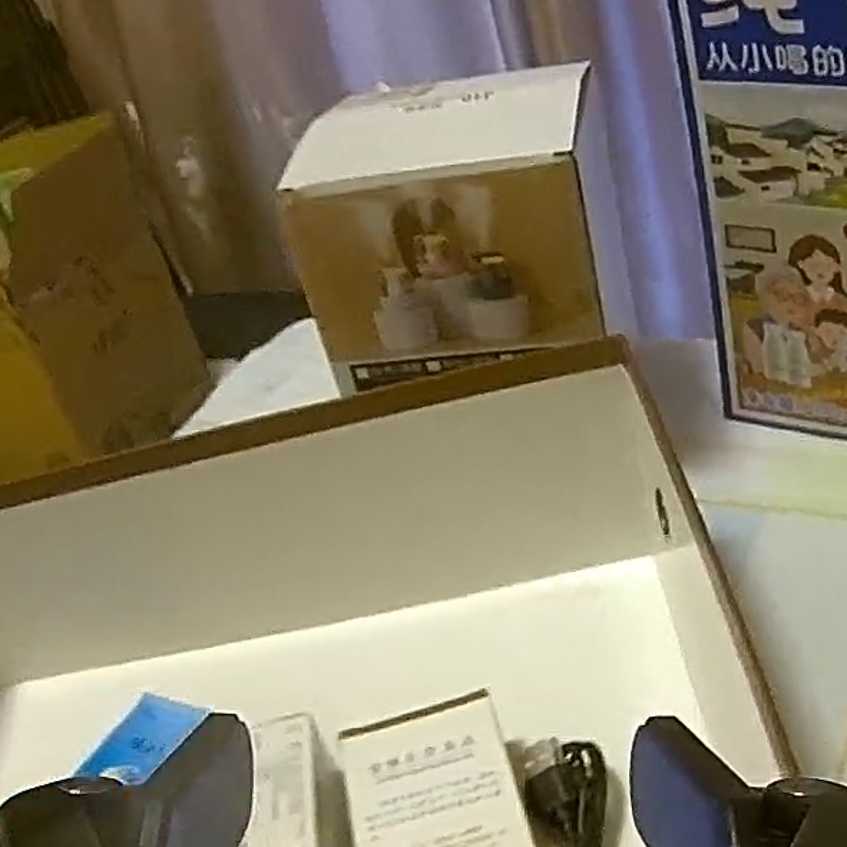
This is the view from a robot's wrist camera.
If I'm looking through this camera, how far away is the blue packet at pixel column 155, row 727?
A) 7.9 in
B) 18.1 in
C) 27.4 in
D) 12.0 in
B) 18.1 in
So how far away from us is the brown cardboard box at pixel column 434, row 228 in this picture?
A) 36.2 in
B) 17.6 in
B) 17.6 in
